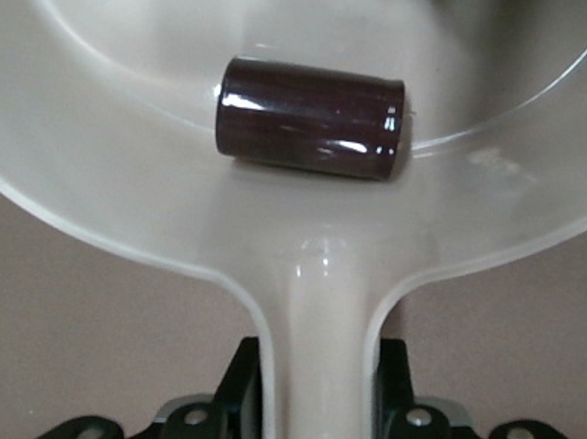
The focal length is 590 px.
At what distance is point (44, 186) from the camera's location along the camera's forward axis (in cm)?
14.4

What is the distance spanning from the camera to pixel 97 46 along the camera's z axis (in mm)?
180

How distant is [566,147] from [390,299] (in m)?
0.063

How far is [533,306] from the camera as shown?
205mm

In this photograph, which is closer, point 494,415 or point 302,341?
point 302,341

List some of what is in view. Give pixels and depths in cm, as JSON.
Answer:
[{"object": "block", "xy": [310, 116], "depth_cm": 16.1}]

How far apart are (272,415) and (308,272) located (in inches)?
1.35

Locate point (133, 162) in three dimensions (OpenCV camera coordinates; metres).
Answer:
(-0.044, -0.016, 0.166)

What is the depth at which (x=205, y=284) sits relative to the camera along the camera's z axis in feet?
0.712

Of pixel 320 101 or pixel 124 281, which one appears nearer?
pixel 320 101

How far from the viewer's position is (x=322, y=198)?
16.8 centimetres

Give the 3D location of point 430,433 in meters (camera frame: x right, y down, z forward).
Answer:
(0.027, 0.041, 0.114)

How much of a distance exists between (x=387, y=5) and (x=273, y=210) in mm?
69

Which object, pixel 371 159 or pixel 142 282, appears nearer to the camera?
pixel 371 159

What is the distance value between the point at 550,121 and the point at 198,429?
0.395ft

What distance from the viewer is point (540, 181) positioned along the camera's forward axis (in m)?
0.142

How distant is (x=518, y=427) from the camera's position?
11.1 centimetres

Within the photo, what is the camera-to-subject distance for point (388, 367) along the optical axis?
14.3 centimetres
